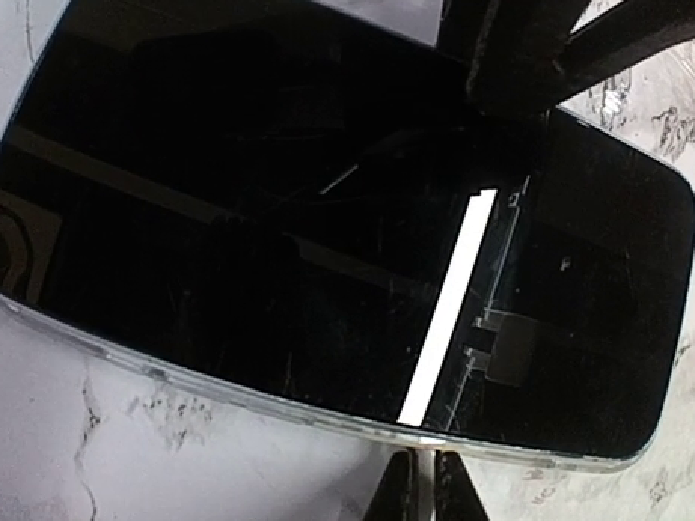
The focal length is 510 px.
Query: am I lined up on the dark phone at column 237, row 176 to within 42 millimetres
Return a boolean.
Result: false
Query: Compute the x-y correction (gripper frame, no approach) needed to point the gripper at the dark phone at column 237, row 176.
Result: left: 32 millimetres and up: 58 millimetres
